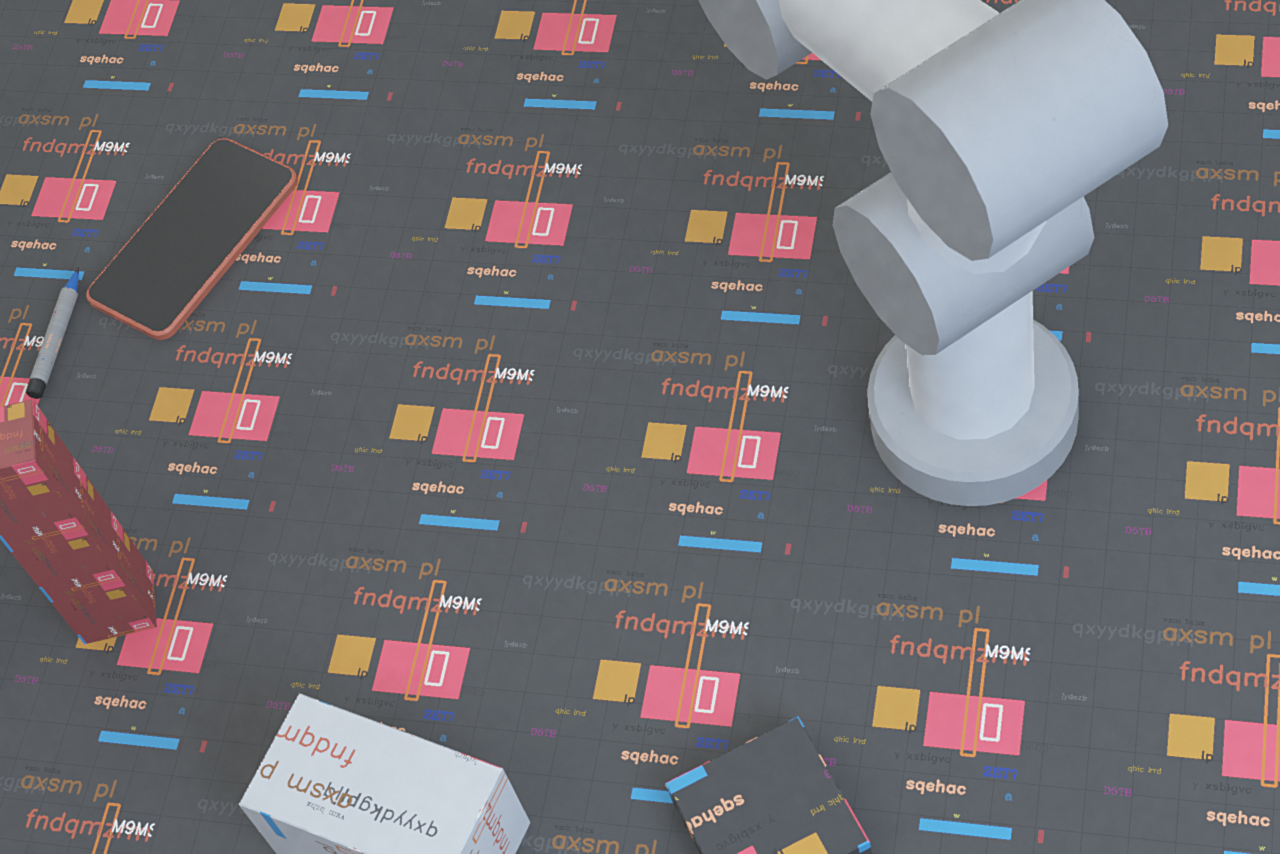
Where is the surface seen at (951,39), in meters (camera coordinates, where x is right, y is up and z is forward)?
(0.141, 0.175, 1.070)

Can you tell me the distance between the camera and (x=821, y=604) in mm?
1312

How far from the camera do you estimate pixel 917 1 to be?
1.110 meters

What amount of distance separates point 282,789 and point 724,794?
0.229 metres

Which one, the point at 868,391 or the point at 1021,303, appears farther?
the point at 868,391

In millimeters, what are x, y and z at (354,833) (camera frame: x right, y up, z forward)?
(-145, -206, 1201)

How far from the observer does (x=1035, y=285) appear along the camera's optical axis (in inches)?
47.13

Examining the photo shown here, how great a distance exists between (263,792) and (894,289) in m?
0.413

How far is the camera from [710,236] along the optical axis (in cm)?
145.5

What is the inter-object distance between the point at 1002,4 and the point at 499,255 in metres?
0.361

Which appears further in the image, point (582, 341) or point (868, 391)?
point (582, 341)

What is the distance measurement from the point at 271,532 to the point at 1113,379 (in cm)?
49.7

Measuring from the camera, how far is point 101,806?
4.316 ft

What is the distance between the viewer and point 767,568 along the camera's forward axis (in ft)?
4.361

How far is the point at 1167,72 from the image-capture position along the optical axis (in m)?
1.467

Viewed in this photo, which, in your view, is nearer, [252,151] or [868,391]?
[868,391]

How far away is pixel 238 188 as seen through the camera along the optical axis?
1.522m
